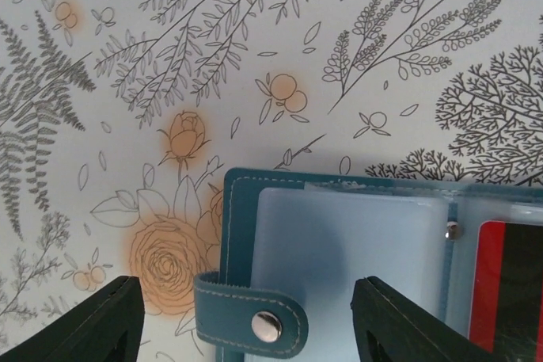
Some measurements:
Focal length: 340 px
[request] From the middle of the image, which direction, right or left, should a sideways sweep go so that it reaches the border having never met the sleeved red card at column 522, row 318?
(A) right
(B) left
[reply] B
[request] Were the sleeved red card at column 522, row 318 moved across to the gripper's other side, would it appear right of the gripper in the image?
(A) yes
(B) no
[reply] B
